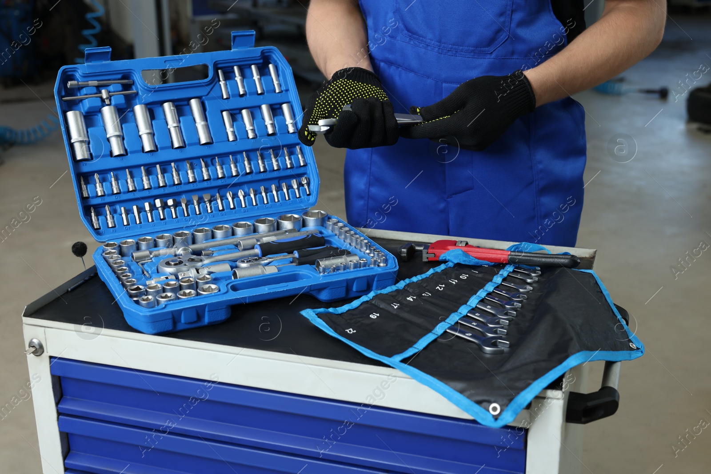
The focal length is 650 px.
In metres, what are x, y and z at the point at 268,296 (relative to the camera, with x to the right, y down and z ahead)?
(-0.11, 0.07, 0.82)

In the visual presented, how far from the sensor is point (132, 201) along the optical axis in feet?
3.40

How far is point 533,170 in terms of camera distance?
110 cm

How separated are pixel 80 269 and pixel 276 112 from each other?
5.40 feet

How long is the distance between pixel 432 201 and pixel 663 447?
38.3 inches

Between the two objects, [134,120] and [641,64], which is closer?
[134,120]

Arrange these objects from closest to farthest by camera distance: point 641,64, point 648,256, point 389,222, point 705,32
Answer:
1. point 389,222
2. point 648,256
3. point 641,64
4. point 705,32

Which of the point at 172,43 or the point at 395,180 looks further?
the point at 172,43

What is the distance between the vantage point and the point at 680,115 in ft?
15.0

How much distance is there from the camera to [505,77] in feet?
3.17

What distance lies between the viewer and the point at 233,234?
39.6 inches

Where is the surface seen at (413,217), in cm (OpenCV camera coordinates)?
(10, -4, 117)

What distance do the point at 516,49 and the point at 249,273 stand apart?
22.0 inches

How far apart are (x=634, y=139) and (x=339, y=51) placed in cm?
333

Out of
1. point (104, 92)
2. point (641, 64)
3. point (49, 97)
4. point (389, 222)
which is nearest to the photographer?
point (104, 92)

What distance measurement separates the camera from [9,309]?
2.16 metres

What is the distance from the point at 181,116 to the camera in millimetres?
1084

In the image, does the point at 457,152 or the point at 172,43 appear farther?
the point at 172,43

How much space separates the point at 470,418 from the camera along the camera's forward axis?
655 mm

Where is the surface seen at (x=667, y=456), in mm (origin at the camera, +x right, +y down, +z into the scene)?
(758, 533, 1579)

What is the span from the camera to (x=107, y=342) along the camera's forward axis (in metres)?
0.75

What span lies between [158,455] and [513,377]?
1.42 feet

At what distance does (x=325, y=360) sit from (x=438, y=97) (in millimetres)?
560
